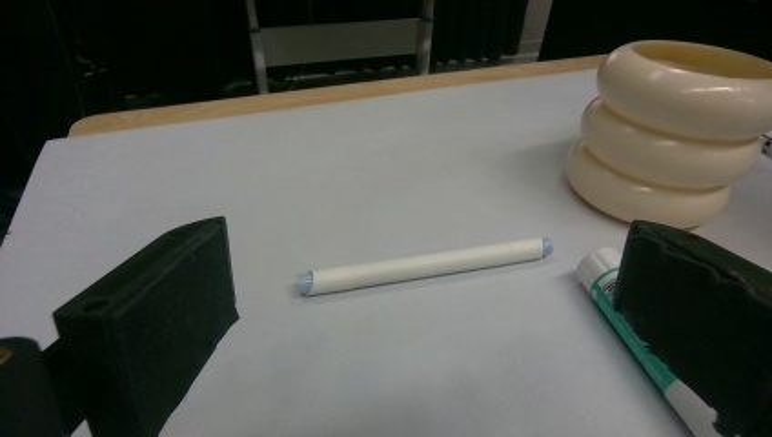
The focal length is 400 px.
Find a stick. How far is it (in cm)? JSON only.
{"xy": [423, 266], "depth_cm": 22.0}
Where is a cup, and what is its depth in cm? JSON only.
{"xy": [669, 128], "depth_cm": 22.3}
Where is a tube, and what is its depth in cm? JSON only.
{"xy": [598, 272], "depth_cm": 20.5}
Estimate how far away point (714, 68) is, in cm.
26.3
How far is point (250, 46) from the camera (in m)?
1.594
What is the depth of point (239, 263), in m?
0.225
